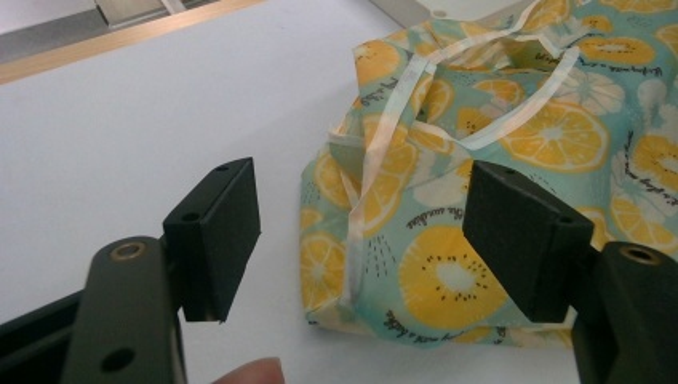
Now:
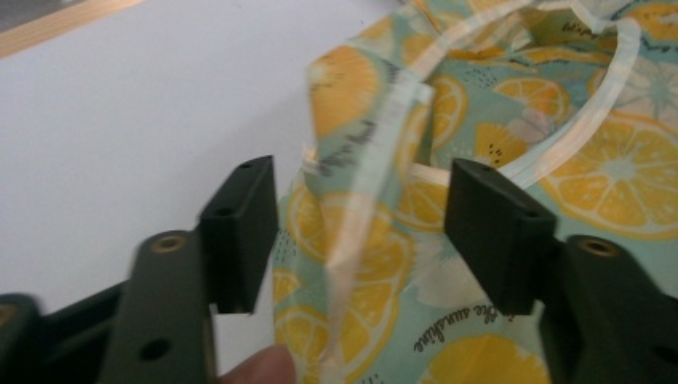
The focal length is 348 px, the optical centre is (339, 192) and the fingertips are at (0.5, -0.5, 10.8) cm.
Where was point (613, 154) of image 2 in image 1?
[549, 125]
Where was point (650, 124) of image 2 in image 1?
[575, 107]
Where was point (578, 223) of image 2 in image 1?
[521, 164]
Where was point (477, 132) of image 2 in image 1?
[459, 113]
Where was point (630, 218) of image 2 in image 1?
[556, 160]
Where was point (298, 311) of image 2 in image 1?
[319, 235]
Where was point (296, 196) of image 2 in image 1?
[321, 160]
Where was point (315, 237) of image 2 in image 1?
[335, 189]
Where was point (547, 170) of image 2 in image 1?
[504, 133]
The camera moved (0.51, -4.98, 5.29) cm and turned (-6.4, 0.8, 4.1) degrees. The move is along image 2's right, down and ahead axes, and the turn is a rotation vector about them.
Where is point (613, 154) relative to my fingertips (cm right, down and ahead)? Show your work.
In image 1: (549, 125)
Lens distortion: small
With the camera's turn undone = (549, 125) rotated by (6.4, -0.8, -4.1) degrees = (542, 69)
Shift in y = 69 − 154 = -85 px
Pixels from centre = 69 − 192 = -123 px
Depth = (focal length × move down − pixels from centre × move ahead) / shift = (348 × (-4.98) − (-123) × 5.29) / (-85) = (-1733.04 − (-650.67)) / (-85) = -1082.37 / (-85) = 12.7 cm
Right of the camera = (x − centre x) × depth / focal length = (613 − 339) × 12.7 / 348 = 10.0 cm
Down from the camera = (y − centre y) × depth / focal length = (154 − 192) × 12.7 / 348 = -1.4 cm
Offset = (right, down, depth) − fingertips = (10.0, -1.4, 12.7) − (0.5, -0.5, 10.8) = (9.5, -0.9, 1.9) cm
Would the fingertips close on that exact spot? no
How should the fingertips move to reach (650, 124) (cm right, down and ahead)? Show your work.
In image 1: (575, 107)
Lens distortion: small
With the camera's turn undone = (575, 107) rotated by (6.4, -0.8, -4.1) degrees = (568, 48)
Shift in x = 568 − 650 = -82 px
Pixels from centre = 568 − 339 = 229 px
Depth = (focal length × move right − pixels from centre × move ahead) / shift = (348 × 0.51 − 229 × 5.29) / (-82) = (177.48 − 1211.41) / (-82) = -1033.93 / (-82) = 12.6 cm
Right of the camera = (x − centre x) × depth / focal length = (650 − 339) × 12.6 / 348 = 11.3 cm
Down from the camera = (y − centre y) × depth / focal length = (124 − 192) × 12.6 / 348 = -2.5 cm
Offset = (right, down, depth) − fingertips = (11.3, -2.5, 12.6) − (0.5, -0.5, 10.8) = (10.8, -2.0, 1.8) cm
Would the fingertips close on that exact spot? no
